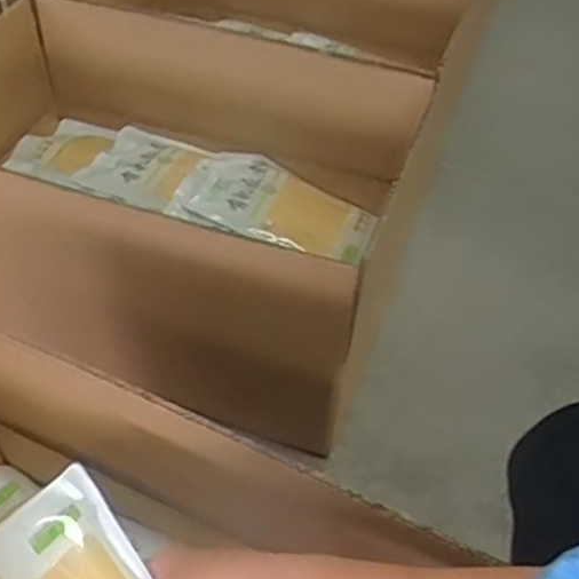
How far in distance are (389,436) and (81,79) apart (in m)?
0.668

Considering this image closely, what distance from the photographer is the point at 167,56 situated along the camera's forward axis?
1001 mm

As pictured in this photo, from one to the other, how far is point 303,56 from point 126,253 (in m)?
0.332

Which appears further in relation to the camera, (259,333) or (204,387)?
(204,387)

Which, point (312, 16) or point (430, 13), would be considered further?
point (312, 16)

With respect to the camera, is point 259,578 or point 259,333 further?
point 259,333

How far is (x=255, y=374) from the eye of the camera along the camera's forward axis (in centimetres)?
83.5

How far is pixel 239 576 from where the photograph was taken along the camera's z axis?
42.8 cm

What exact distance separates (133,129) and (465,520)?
2.188 feet

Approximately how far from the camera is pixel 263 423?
90.2 centimetres

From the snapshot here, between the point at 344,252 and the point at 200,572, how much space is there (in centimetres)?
53.5

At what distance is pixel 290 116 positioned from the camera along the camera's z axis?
3.219 feet

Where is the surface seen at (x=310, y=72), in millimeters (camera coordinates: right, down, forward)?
(25, -262, 915)

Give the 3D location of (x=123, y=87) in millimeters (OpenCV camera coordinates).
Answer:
(-240, -290, 1072)

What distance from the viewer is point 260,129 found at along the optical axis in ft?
3.362

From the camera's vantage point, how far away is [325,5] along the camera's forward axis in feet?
4.146

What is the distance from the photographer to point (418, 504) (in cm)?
86.3

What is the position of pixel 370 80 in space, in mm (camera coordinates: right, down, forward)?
(93, -242, 878)

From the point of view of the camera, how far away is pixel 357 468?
2.928 feet

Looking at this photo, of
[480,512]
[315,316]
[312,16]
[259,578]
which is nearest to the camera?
[259,578]

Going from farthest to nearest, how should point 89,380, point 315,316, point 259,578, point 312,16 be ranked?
point 312,16 > point 315,316 > point 89,380 > point 259,578

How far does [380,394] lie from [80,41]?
0.633 meters

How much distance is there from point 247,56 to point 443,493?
583mm
